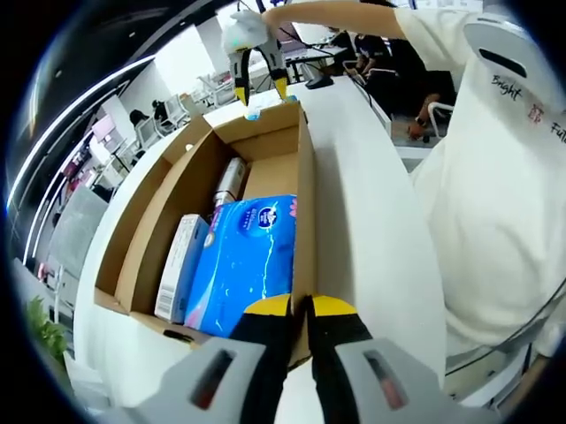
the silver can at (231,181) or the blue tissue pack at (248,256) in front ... The blue tissue pack.
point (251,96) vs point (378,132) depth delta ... 378 mm.
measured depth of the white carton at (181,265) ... 148 mm.
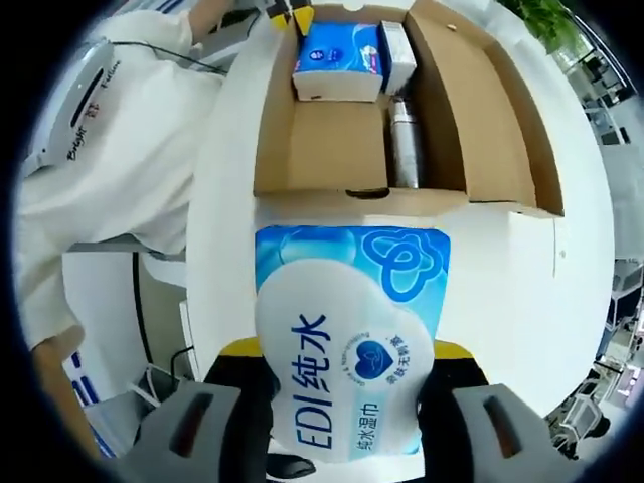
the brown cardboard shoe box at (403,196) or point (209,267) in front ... The brown cardboard shoe box at (403,196).
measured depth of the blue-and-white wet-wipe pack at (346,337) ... 71 mm.
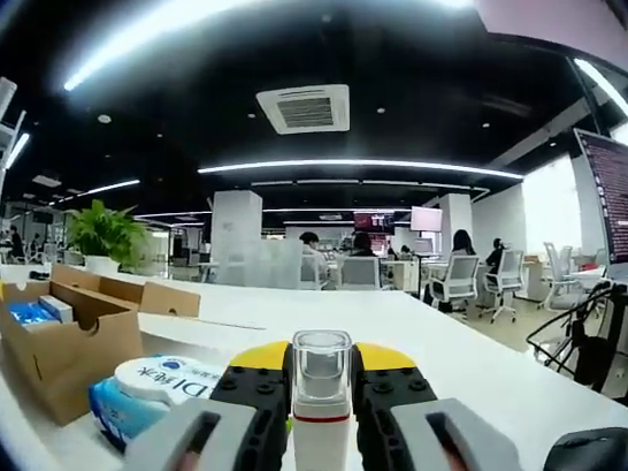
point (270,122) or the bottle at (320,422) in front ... The bottle at (320,422).
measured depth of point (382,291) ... 1039 mm.
